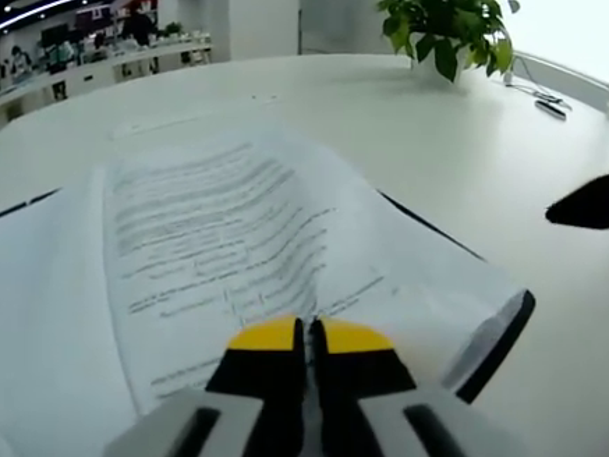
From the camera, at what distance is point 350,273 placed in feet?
0.485

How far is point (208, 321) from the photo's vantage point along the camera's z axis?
0.127 m

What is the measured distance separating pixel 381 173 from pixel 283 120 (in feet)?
0.561

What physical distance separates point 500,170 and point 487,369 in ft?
0.782

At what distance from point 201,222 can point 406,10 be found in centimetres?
70.5

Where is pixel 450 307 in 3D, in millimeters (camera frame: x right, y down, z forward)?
(69, 40, 126)

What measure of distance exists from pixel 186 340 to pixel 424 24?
74.4cm

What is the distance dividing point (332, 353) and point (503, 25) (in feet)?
2.641

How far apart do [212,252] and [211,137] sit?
19.9 cm

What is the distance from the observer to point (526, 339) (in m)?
0.118

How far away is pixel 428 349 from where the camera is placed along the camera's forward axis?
0.111 metres

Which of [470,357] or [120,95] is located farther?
[120,95]

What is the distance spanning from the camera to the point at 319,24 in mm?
2776

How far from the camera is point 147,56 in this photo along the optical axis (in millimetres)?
1786

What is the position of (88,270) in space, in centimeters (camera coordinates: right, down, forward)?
(-13.2, 3.1, 14.4)

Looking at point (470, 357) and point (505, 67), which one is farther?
point (505, 67)

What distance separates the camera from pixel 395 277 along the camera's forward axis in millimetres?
146

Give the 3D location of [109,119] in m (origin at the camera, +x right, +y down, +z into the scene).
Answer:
(-0.345, -0.178, 0.405)

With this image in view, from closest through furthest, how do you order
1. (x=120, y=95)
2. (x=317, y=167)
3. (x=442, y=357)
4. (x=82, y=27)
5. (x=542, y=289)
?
(x=442, y=357) → (x=542, y=289) → (x=317, y=167) → (x=120, y=95) → (x=82, y=27)

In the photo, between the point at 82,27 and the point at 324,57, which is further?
the point at 82,27

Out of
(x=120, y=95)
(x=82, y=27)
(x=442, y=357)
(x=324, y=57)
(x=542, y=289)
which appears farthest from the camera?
(x=82, y=27)

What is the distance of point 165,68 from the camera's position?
369.2 cm

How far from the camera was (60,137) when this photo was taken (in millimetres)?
357
